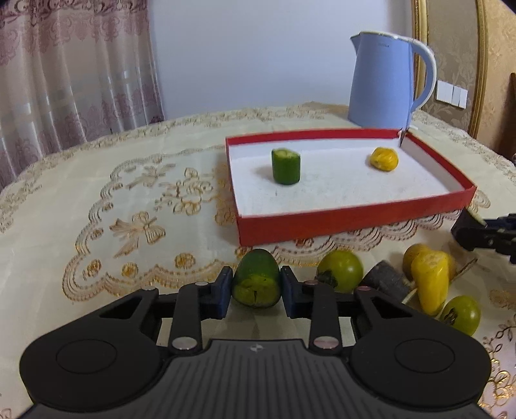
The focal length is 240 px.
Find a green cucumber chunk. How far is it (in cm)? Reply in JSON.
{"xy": [285, 166], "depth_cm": 26.7}
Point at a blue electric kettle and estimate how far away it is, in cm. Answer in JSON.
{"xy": [385, 84], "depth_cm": 40.1}
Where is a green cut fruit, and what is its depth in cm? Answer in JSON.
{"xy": [257, 282], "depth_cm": 12.8}
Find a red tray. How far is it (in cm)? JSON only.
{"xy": [351, 221], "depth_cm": 20.7}
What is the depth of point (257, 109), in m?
0.59
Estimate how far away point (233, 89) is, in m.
1.08
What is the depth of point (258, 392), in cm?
4.4
